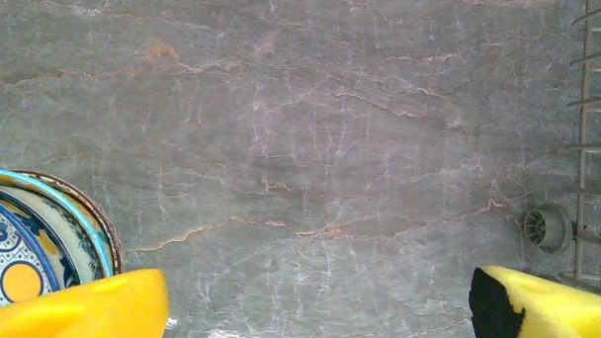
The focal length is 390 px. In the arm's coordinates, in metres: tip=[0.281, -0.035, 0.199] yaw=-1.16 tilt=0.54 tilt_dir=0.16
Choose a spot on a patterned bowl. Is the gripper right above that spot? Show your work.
Patterned bowl: pixel (27, 276)
Going straight down, the gripper lands at: (280, 211)
Gap right in the picture ≈ -0.139 m
Gap up in the picture ≈ -0.027 m
Picture right, in the arm's axes = (cos(yaw), sin(yaw)) = (cos(-1.16), sin(-1.16)) = (0.399, -0.917)
Picture up, in the arm's axes = (-sin(yaw), cos(yaw)) = (0.917, 0.399)
Move = gap right × picture right + gap up × picture up = -0.139 × (0.399, -0.917) + (-0.027) × (0.917, 0.399) = (-0.080, 0.117) m
New position = tip + move = (0.281, -0.035) + (-0.080, 0.117) = (0.201, 0.082) m
Distance to move = √((-0.080)² + 0.117²) = 0.142 m
Lined up (within 0.02 m)? 0.142 ≥ 0.02, so no
